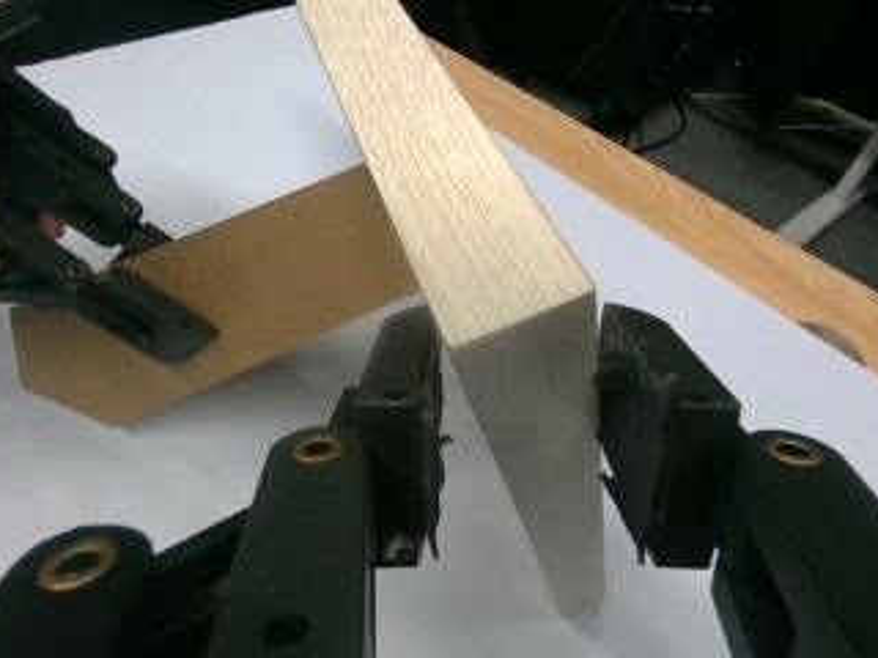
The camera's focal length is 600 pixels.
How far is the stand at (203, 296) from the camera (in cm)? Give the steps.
Physical size ≈ 5.1 cm
Opposite edges: (180, 240), (237, 374)
Size in pixels = √((237 − 180)² + (374 − 240)²) = 146 px
Distance = focal length × physical size ÷ size in pixels = 600 × 5.1 ÷ 146 = 21.0 cm
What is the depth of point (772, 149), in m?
1.690
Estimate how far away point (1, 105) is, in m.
0.193
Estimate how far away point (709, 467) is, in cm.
7.4
